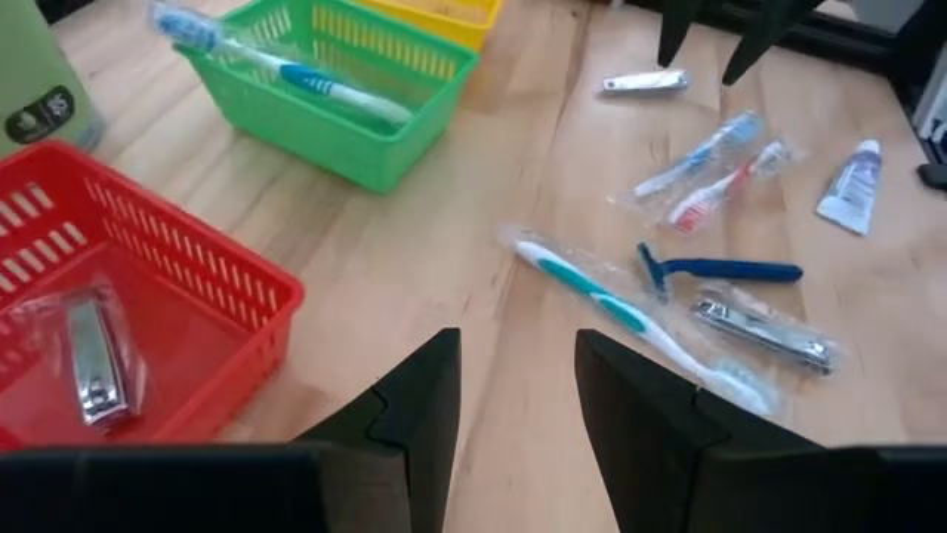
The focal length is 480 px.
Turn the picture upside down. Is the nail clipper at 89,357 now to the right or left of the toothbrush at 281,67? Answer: right
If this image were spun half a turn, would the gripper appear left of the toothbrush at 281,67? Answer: yes
